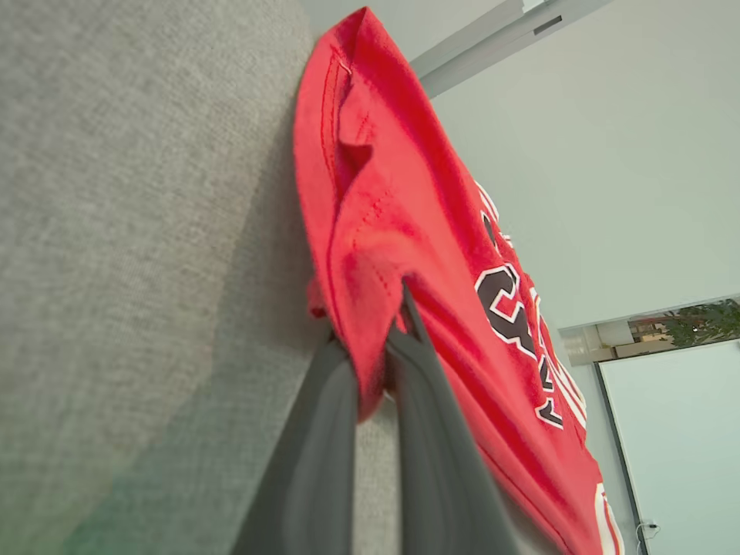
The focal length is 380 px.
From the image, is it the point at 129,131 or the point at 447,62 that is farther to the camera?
the point at 447,62

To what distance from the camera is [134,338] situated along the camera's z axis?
6.0cm

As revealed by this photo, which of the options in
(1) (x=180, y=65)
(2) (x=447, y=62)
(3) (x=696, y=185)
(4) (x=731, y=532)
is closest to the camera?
(1) (x=180, y=65)

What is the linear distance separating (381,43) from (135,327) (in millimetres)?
139

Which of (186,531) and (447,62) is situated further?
(447,62)

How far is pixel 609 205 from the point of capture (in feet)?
2.377

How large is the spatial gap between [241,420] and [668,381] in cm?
353.9

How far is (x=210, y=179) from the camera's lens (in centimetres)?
7.8

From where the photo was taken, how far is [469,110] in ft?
1.932

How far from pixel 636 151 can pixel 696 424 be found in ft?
10.140

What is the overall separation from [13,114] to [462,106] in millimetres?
618

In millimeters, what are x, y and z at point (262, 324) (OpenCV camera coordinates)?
(-23, 10, 82)

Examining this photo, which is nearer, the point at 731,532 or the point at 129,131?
the point at 129,131

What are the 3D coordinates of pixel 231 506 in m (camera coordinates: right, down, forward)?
(-0.025, 0.042, 0.068)

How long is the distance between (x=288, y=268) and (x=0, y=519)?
6.4 cm

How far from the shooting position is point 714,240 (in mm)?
772

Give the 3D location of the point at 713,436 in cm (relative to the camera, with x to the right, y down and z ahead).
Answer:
(241.5, 112.2, 261.4)

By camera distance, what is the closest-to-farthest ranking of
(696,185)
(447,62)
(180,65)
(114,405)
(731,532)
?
1. (114,405)
2. (180,65)
3. (447,62)
4. (696,185)
5. (731,532)

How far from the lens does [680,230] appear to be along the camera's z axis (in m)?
0.761

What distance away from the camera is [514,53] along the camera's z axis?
1.642ft

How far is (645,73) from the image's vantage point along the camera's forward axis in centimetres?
50.4

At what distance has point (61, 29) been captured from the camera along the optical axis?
59 mm

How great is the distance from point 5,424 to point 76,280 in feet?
0.069
